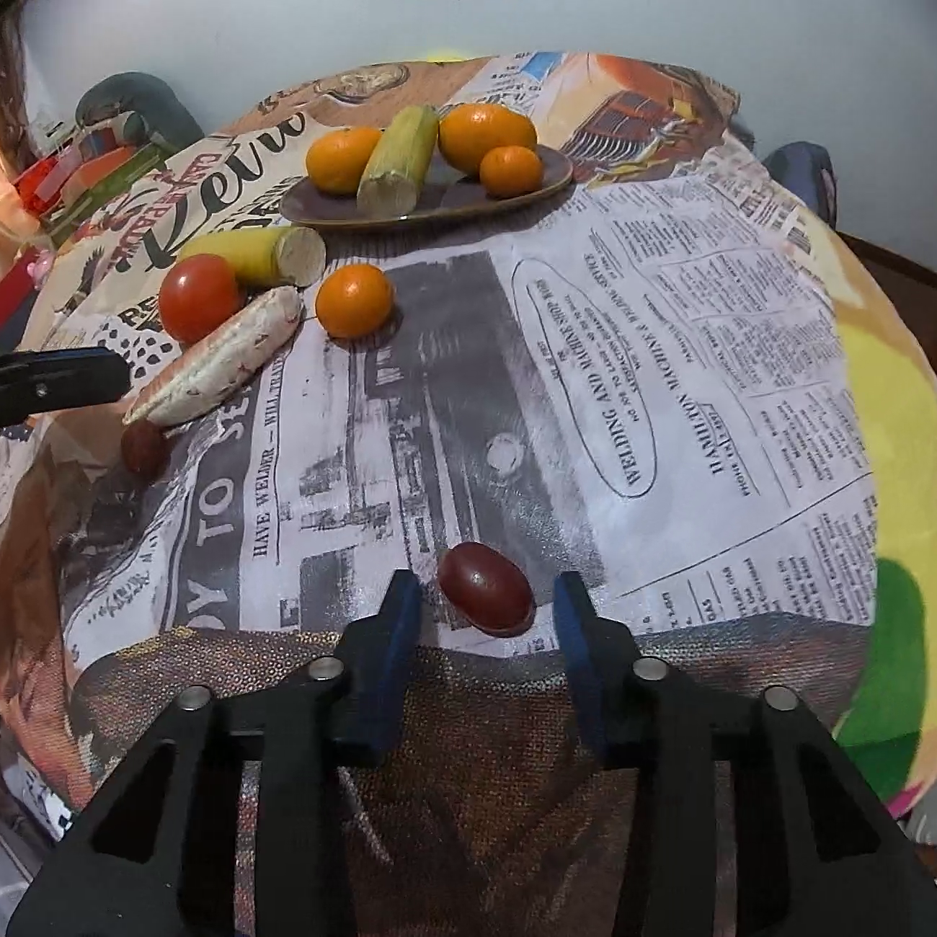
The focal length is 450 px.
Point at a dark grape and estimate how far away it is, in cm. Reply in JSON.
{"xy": [486, 588], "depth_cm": 11.5}
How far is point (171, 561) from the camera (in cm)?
12.4
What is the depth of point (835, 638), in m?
0.099
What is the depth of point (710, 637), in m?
0.110
